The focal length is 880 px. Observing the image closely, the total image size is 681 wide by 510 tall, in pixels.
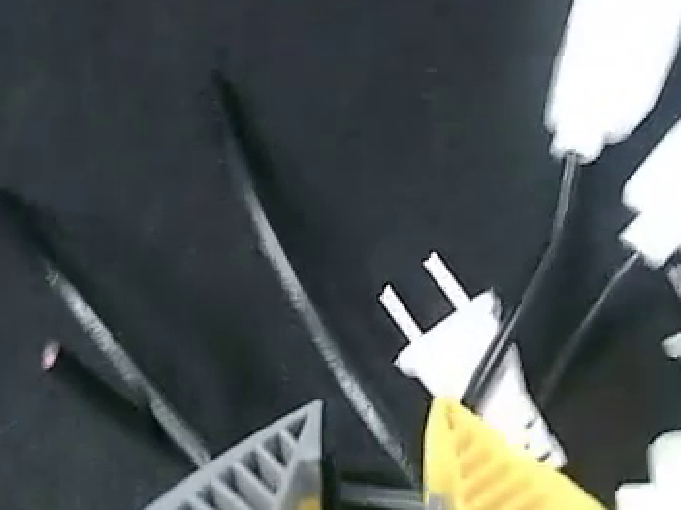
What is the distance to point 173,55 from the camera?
21.8cm

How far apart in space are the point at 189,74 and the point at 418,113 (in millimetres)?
56

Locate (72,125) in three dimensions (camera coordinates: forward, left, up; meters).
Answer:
(0.218, 0.064, 0.031)

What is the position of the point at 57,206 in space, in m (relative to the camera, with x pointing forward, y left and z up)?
(0.214, 0.067, 0.011)

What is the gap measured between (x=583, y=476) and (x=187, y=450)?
88 millimetres

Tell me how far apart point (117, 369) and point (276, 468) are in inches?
3.96

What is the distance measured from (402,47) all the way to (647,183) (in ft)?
0.219

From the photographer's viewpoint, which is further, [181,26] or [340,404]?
[181,26]

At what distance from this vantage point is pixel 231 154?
0.211 metres

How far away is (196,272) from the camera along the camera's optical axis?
0.207 metres

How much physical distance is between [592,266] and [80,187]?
0.399ft

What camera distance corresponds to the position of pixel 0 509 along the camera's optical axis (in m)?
0.202

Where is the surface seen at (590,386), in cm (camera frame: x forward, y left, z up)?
(19.3, -5.5, -2.9)

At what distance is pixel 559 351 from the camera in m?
0.195

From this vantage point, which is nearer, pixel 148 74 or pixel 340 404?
pixel 340 404

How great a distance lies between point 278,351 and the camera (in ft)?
0.662

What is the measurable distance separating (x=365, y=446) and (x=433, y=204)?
0.058 metres

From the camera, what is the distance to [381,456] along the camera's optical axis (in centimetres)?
19.5

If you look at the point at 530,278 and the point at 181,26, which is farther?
the point at 181,26

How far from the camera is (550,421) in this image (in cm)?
19.2

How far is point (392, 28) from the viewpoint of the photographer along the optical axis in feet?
0.699
